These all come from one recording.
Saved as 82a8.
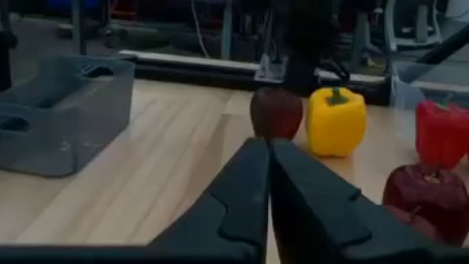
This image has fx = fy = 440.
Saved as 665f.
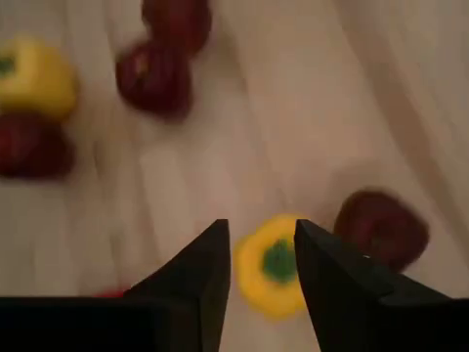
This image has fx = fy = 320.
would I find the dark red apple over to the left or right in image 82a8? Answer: right
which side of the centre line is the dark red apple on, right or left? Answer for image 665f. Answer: left
